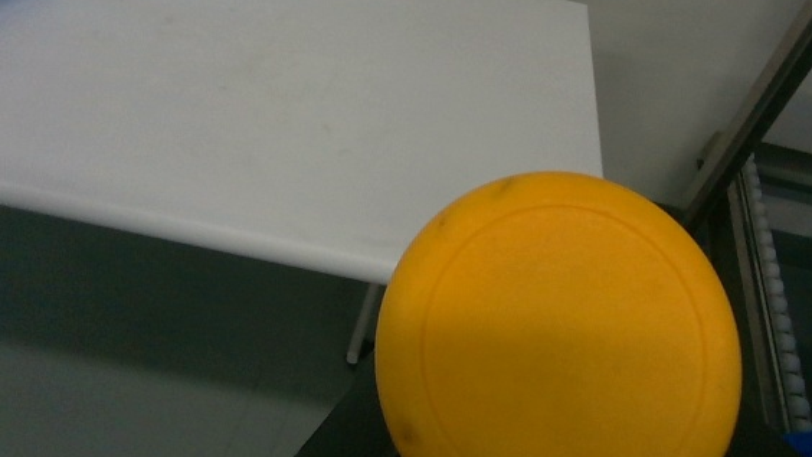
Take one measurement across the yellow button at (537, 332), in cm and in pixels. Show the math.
True span ≈ 4.0 cm
Endpoints: (377, 332), (734, 332)
Span in the image = 734 − 377 = 357 px
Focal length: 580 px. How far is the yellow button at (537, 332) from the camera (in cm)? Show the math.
Distance = focal length × true span ÷ span in the image = 580 × 4.0 ÷ 357 = 6.5 cm
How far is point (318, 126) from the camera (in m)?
0.496
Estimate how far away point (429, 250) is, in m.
0.067
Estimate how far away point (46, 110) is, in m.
0.453
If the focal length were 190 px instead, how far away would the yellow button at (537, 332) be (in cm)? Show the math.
Distance = focal length × true span ÷ span in the image = 190 × 4.0 ÷ 357 = 2.1 cm
